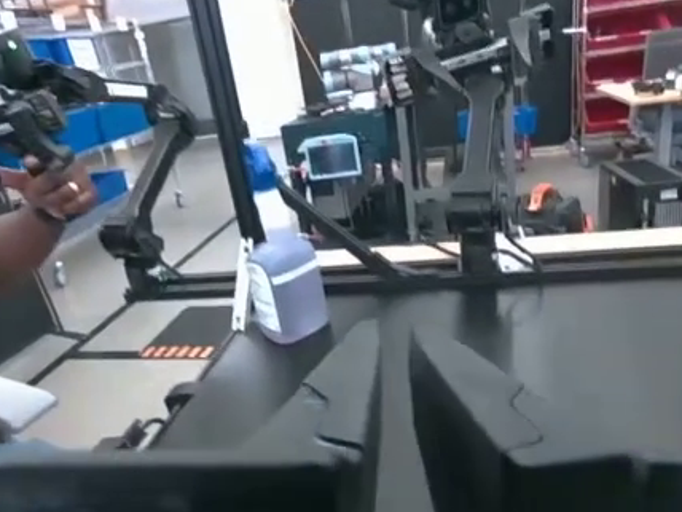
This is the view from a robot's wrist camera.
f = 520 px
sensor-to-pixel (211, 342) distance	2.44 metres
camera-to-pixel (376, 109) distance	2.59 metres
est. distance pixel (123, 310) to pixel (561, 123)	3.39 metres
pixel (341, 131) camera depth	2.64 metres
closer: pixel (303, 147) or pixel (622, 374)	pixel (622, 374)
nearest to cam (pixel (123, 310)|pixel (561, 123))	pixel (123, 310)
